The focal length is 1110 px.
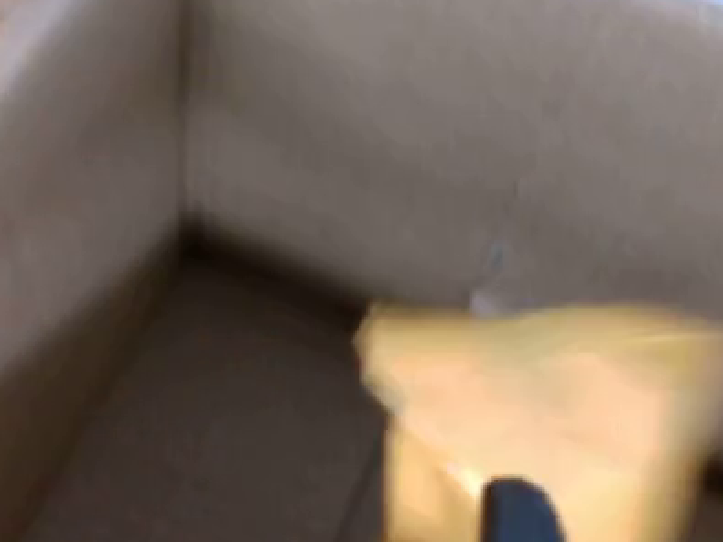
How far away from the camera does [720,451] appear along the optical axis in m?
0.343

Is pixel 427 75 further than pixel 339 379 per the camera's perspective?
No

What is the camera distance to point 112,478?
0.334m

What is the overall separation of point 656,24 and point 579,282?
97 millimetres

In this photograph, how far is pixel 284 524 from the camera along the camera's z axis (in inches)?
13.10

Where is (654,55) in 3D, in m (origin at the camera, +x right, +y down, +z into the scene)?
(0.055, -0.040, 0.210)

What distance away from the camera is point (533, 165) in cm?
25.5

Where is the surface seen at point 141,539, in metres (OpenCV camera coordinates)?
(-0.065, 0.079, 0.327)

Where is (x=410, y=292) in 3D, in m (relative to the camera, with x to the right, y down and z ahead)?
(0.015, 0.006, 0.329)

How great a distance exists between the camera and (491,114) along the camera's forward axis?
24.5cm

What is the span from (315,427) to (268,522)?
0.033 meters

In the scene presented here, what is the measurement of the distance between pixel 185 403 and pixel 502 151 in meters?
0.143

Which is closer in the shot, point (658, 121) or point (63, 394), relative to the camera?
point (658, 121)

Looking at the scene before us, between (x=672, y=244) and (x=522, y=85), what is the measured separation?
61 mm

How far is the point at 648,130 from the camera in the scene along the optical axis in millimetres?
228

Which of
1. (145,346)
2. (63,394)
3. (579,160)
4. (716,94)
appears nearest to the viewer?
(716,94)

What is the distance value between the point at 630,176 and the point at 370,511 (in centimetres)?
14.3

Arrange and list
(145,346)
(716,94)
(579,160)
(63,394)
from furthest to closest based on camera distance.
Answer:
1. (145,346)
2. (63,394)
3. (579,160)
4. (716,94)

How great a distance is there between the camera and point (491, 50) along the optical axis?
22.3 centimetres

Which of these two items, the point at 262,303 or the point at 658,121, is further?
the point at 262,303

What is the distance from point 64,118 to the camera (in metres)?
0.223

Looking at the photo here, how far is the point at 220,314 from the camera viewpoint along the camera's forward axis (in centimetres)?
35.8

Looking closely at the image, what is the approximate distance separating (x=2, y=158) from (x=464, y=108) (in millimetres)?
100
